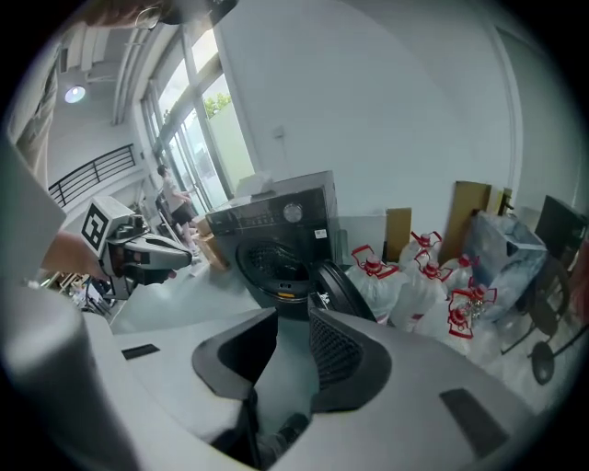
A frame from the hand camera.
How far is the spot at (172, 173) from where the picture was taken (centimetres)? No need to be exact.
263 centimetres

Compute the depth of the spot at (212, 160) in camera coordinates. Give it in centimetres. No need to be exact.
187 centimetres

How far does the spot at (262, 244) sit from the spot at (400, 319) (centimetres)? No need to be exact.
91 centimetres

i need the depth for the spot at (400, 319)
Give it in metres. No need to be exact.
0.64 metres

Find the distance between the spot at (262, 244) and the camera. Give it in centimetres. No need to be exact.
57 centimetres

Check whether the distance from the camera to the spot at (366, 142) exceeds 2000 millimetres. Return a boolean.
False

